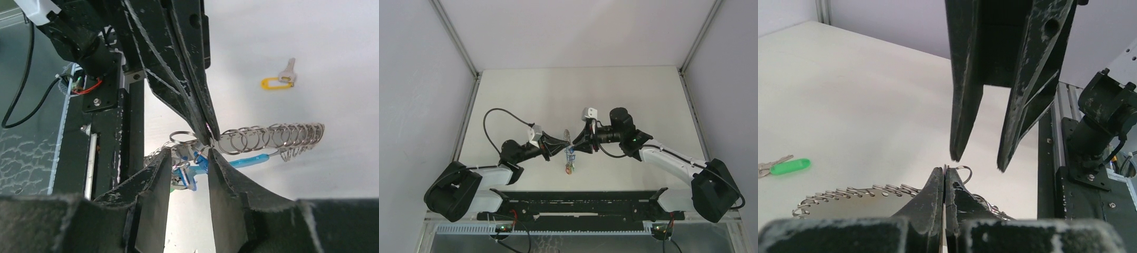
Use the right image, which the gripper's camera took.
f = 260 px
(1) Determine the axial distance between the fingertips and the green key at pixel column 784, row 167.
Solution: around 0.111 m
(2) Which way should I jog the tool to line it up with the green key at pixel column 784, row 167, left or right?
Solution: left
